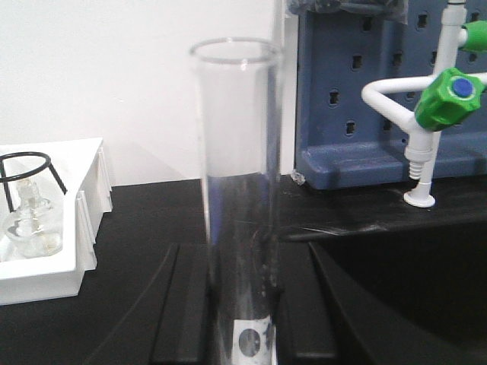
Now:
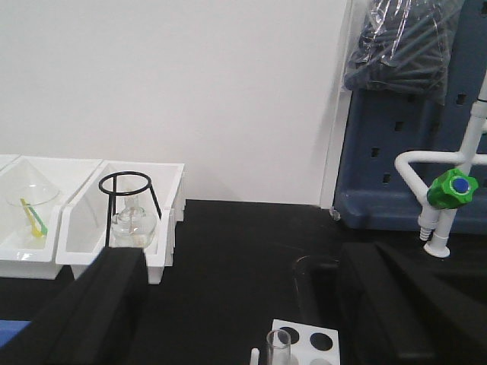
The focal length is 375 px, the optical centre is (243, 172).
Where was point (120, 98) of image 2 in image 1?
[4, 63]
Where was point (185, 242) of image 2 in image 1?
[114, 236]
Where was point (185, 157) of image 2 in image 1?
[105, 133]
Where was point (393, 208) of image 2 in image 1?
[362, 160]
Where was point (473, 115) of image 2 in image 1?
[445, 24]
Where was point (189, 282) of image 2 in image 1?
[119, 286]
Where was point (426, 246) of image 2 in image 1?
[406, 197]
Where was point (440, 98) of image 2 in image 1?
[401, 15]
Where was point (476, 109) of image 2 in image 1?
[448, 15]
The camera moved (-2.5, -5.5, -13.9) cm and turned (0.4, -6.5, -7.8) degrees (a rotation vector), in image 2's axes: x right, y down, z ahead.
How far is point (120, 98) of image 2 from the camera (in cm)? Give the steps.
Match in image 1: (4, 63)
Lens distortion: small
With the camera's turn undone = (4, 63) rotated by (-0.4, 6.5, 7.8) degrees = (76, 46)
Shift in y = 46 - 98 = -52 px
Pixels from centre = 46 - 172 = -126 px
Depth = (focal length × move down - pixels from centre × move ahead) / shift = (375 × (-5.5) - (-126) × (-13.9)) / (-52) = (-2062.5 - 1751.4) / (-52) = -3813.9 / (-52) = 73.3 cm
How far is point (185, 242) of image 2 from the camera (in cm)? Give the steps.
Match in image 1: (114, 236)
Lens distortion: small
With the camera's turn undone = (114, 236) rotated by (-0.4, 6.5, 7.8) degrees = (152, 222)
Shift in x = 152 - 185 = -33 px
Pixels from centre = 152 - 243 = -91 px
Depth = (focal length × move right - pixels from centre × move ahead) / shift = (375 × (-2.5) - (-91) × (-13.9)) / (-33) = (-937.5 - 1264.9) / (-33) = -2202.4 / (-33) = 66.7 cm
